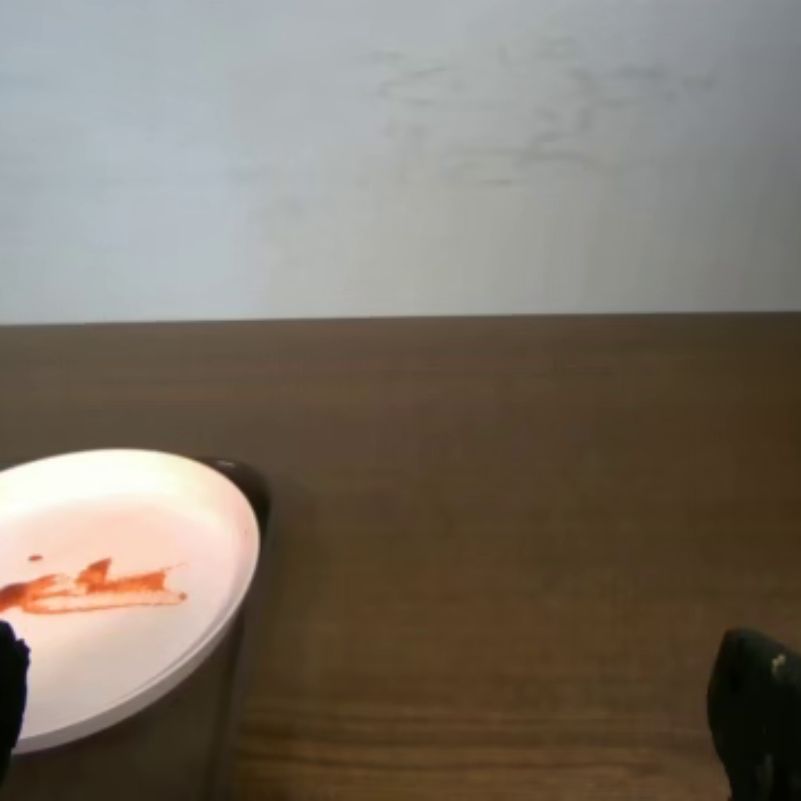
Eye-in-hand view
Would the sauce-speckled plate @ 94,546 appear on the left or right if this photo were shown mirrored?
right
Would tapping the brown tray @ 159,757 from the right move it closer to the middle of the image?
no
For someone behind the camera facing the same way, is the sauce-speckled plate @ 94,546 on their left-hand side?
yes
